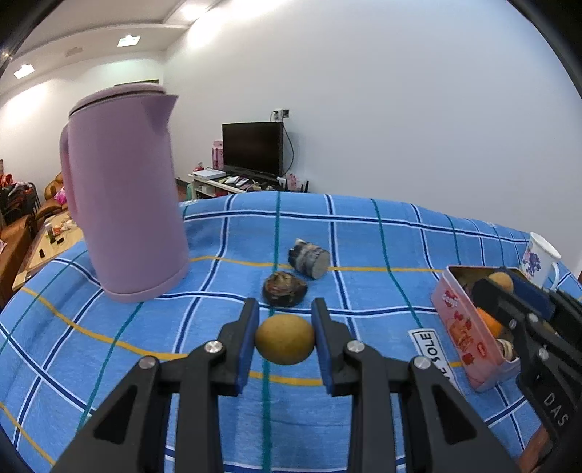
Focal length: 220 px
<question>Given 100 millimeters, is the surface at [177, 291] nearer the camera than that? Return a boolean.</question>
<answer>False</answer>
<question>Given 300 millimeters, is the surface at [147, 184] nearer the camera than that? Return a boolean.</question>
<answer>True</answer>
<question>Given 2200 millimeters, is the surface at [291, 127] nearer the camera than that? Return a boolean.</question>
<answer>True</answer>
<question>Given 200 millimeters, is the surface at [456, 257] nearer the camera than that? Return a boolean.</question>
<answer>False</answer>
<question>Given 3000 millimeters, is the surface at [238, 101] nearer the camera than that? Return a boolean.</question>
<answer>True</answer>
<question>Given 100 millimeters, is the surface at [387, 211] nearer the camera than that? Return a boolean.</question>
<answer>False</answer>
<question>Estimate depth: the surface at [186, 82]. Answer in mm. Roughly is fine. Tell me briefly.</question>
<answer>Roughly 2313 millimeters from the viewpoint.</answer>
